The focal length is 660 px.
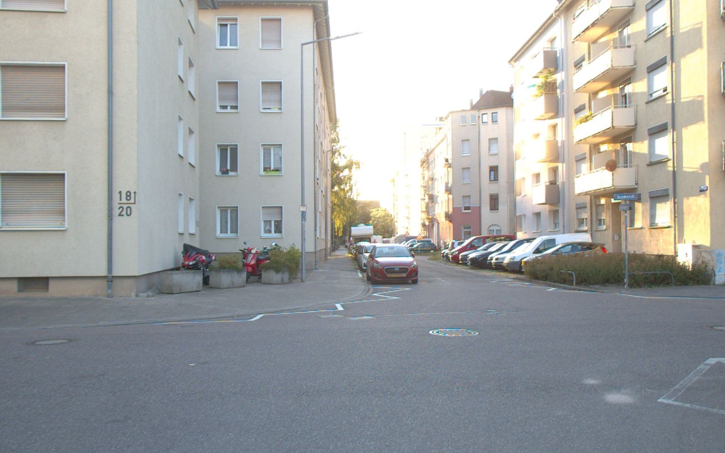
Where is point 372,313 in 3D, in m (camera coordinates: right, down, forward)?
(0.23, 1.96, 15.70)

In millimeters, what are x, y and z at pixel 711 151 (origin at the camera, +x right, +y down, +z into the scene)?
(13689, -2790, 25906)

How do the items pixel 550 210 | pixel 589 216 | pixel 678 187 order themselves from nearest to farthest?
pixel 678 187, pixel 589 216, pixel 550 210

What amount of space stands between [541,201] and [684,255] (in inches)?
673

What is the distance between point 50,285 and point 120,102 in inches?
197

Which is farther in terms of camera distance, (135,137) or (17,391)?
(135,137)

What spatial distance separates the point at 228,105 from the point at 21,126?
17.8 metres

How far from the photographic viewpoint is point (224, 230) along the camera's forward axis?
3456cm

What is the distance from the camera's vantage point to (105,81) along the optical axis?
691 inches

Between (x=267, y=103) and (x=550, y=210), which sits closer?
(x=267, y=103)

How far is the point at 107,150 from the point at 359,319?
8.41 m

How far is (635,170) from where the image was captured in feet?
106

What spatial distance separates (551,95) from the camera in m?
43.6

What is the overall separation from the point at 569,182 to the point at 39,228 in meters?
32.9

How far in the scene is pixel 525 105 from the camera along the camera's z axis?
51035mm

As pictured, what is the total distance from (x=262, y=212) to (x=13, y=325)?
19970mm

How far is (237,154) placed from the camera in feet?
114

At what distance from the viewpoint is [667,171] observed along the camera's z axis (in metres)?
29.3

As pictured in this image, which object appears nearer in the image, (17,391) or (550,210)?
(17,391)

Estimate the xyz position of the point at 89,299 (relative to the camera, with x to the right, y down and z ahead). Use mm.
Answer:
(-7244, 1852, 17499)

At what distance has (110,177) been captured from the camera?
57.0 feet

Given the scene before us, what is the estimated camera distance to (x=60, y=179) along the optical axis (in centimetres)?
1735

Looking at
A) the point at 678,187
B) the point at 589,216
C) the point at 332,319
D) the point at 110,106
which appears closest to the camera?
the point at 332,319
